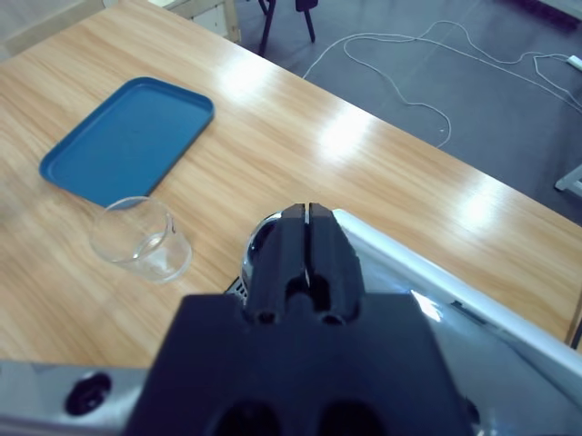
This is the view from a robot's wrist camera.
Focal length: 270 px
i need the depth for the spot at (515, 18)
2.203 m
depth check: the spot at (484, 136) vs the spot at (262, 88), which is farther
the spot at (484, 136)
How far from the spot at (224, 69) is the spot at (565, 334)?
0.654 m
